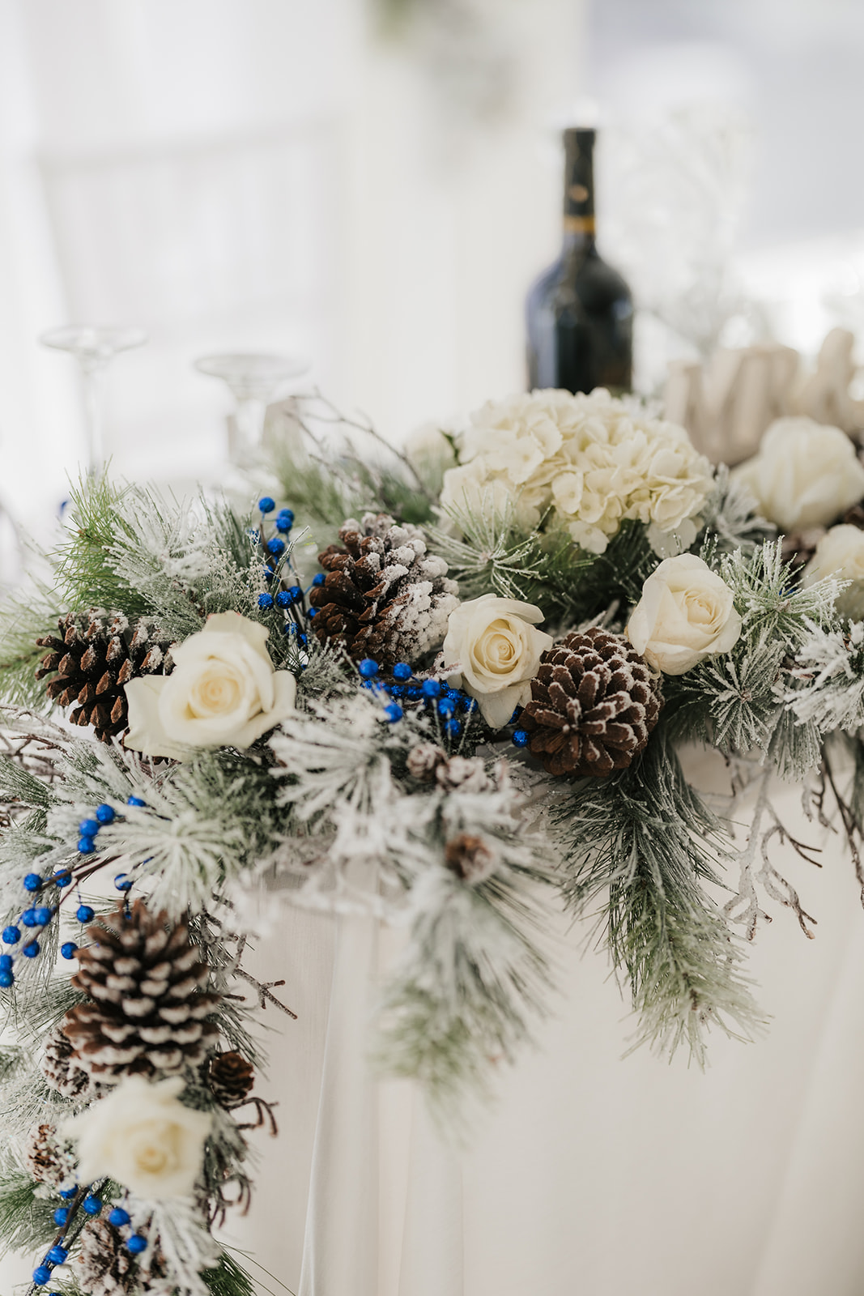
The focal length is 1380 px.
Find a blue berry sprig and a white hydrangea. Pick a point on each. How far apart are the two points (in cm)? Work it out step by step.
Blue berry sprig: at (283, 573), depth ~ 75.8 cm
White hydrangea: at (579, 464), depth ~ 80.1 cm
Gap across the image ~ 18.0 cm
Depth gap = 80.1 - 75.8 = 4.3 cm
Straight-line distance = sqrt(gap across the image**2 + depth gap**2) = sqrt(18.0**2 + 4.3**2) = 18.5 cm
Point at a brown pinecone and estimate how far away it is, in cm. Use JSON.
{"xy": [140, 999], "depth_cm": 62.3}
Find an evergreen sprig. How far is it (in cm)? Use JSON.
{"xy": [660, 898], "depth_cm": 67.4}
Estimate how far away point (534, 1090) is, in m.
0.734
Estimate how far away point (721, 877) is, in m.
0.781
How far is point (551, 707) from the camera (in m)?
0.693
